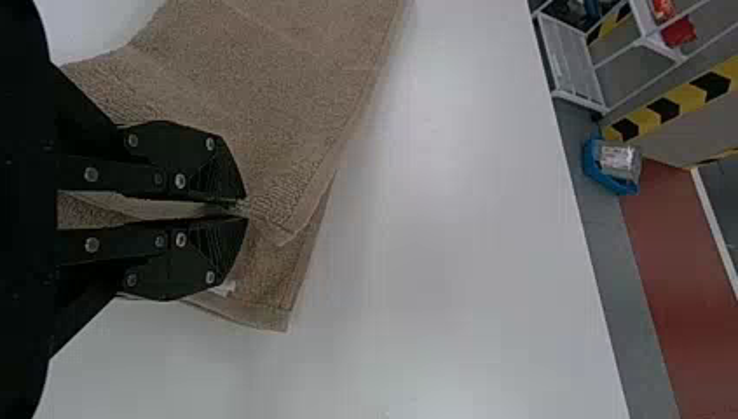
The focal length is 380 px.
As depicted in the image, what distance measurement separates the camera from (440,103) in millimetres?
388

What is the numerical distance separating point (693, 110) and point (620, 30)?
0.604m

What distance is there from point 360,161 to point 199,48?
0.149 m

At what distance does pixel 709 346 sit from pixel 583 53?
1.648 meters

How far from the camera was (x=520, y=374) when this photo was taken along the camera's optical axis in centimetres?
31.7

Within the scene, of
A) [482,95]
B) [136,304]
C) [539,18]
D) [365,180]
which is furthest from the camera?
[539,18]

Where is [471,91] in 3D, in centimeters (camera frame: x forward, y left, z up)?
(41.7, -11.4, 13.1)

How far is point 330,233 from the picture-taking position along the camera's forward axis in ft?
0.947

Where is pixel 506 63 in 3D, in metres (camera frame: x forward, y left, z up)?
(0.463, -0.170, 0.180)

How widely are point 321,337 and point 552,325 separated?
22.3cm

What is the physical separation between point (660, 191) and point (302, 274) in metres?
2.551

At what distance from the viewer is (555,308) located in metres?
0.359

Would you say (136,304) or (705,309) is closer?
(136,304)

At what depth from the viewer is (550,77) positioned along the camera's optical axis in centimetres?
199.4

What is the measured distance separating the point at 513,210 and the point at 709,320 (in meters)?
2.294

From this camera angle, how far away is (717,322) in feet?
6.374

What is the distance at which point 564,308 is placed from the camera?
36.4 centimetres

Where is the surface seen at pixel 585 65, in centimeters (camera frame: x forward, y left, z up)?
(206.1, -119.6, 79.7)

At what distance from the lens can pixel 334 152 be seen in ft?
0.902

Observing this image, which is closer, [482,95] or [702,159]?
[482,95]

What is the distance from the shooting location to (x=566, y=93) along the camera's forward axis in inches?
74.83

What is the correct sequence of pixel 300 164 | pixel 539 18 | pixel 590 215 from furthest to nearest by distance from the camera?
pixel 539 18 → pixel 590 215 → pixel 300 164
